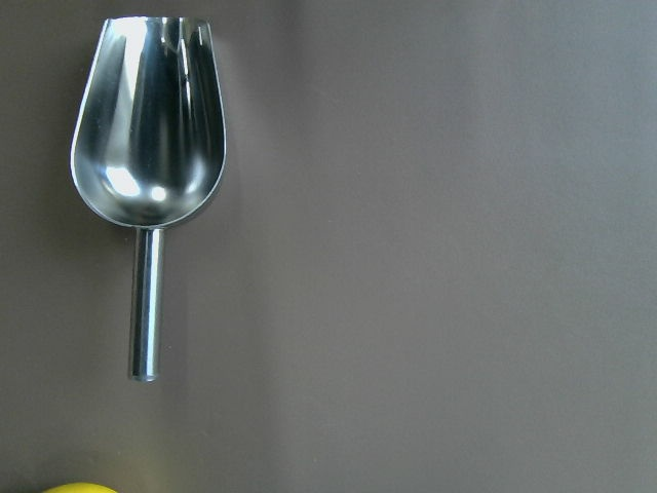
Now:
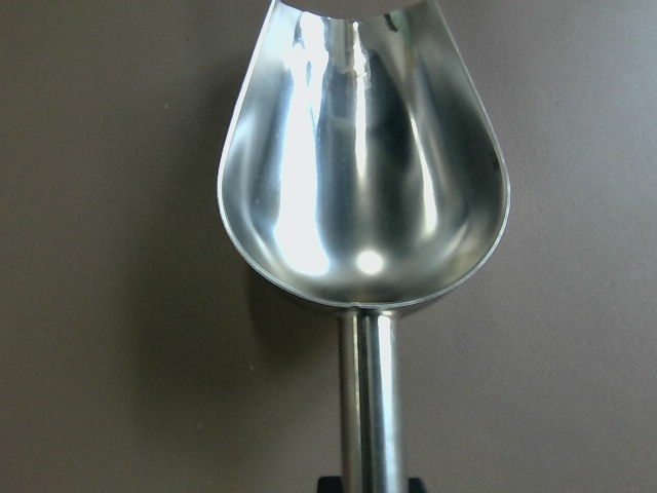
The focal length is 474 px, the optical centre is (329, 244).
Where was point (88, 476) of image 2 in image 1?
[42, 282]
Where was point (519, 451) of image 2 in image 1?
[261, 300]
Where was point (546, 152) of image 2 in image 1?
[315, 136]
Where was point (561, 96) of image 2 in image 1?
[335, 97]
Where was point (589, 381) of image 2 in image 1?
[306, 272]
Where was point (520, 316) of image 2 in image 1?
[277, 233]
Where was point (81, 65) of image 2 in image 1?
[27, 35]
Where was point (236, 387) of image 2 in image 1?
[118, 249]
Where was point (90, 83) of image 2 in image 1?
[33, 50]
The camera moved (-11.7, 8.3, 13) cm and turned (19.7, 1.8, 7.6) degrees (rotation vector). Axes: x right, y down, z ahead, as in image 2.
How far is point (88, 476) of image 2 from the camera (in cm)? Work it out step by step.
Match in image 1: (42, 282)
Lens distortion: small
With the camera's turn undone = (42, 282) rotated by (-19.7, -1.8, -7.6) degrees = (8, 506)
Disparity in x = 8 - 88 = -80 px
Pixels from centre = 8 - 329 = -321 px
Depth = (focal length · move right - pixels from centre · move ahead) / disparity = (474 · (-11.7) - (-321) · 13) / (-80) = (-5545.8 - (-4173)) / (-80) = -1372.8 / (-80) = 17.2 cm
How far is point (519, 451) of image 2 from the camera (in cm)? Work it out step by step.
Match in image 1: (261, 300)
Lens distortion: small
With the camera's turn undone = (261, 300) rotated by (-19.7, -1.8, -7.6) degrees = (258, 491)
Disparity in x = 258 - 519 = -261 px
Pixels from centre = 258 - 329 = -71 px
Depth = (focal length · move right - pixels from centre · move ahead) / disparity = (474 · (-11.7) - (-71) · 13) / (-261) = (-5545.8 - (-923)) / (-261) = -4622.8 / (-261) = 17.7 cm
